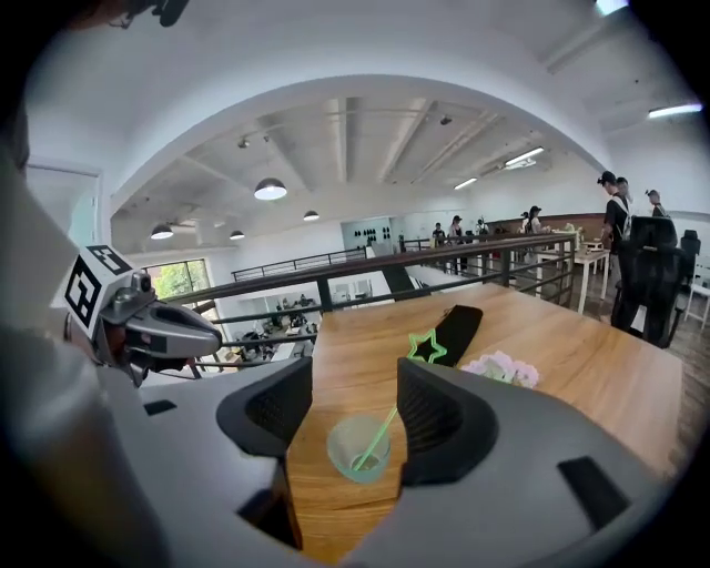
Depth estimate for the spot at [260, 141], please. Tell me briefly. Relative to the camera, the spot at [260, 141] sits at a depth of 251.0cm.
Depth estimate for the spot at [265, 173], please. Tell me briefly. Relative to the camera, the spot at [265, 173] sits at a depth of 373.5cm.
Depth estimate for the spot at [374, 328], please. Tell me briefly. Relative to the camera, the spot at [374, 328] sits at a depth of 62.0cm.
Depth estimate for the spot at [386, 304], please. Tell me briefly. Relative to the camera, the spot at [386, 304] sits at a depth of 83.6cm.
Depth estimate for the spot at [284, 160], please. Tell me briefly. Relative to the camera, the spot at [284, 160] sits at a depth of 328.6cm.
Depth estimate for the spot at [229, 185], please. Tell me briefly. Relative to the camera, the spot at [229, 185] sits at a depth of 361.2cm.
